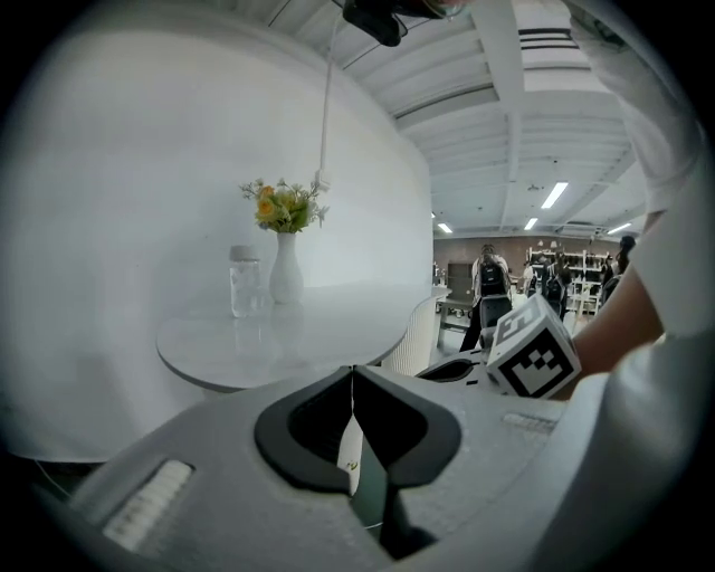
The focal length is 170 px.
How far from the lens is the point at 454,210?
414.6 centimetres

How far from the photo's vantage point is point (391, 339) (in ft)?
0.80

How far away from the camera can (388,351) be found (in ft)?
0.68

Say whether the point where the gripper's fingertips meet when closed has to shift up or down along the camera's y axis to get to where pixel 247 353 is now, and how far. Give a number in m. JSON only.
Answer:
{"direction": "down", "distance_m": 0.033}

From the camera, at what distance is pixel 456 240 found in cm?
545.6

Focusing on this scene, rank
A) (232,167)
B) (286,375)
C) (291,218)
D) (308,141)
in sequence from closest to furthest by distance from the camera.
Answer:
(286,375)
(291,218)
(232,167)
(308,141)

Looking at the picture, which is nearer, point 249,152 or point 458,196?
point 249,152

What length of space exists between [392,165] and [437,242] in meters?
5.16

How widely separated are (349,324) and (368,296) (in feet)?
1.05

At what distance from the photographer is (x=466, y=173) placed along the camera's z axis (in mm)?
2406

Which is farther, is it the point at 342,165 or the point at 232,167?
the point at 342,165

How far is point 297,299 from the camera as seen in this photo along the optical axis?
0.49 metres

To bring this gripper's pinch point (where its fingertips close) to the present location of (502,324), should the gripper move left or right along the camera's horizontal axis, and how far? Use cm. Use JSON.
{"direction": "right", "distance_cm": 15.9}

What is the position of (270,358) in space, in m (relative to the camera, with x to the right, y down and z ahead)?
(-0.098, 0.087, 0.175)

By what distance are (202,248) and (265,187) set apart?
0.37 metres

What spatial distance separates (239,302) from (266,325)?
84mm

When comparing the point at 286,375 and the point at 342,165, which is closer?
the point at 286,375

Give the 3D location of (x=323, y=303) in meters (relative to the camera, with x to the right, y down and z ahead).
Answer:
(-0.094, 0.057, 0.491)

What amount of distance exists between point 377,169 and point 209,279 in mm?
1378

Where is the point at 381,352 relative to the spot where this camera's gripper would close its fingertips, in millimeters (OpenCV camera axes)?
(25, 33, 92)

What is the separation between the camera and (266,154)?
606mm

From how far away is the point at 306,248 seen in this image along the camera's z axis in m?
0.82

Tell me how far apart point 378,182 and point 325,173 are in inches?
23.48

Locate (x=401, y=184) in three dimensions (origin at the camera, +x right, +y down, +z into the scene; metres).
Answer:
(0.478, -1.021, 1.556)

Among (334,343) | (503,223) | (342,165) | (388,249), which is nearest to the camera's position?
(334,343)

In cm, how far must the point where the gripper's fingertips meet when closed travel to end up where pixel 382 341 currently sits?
13.3

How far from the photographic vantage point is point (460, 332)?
2.22 m
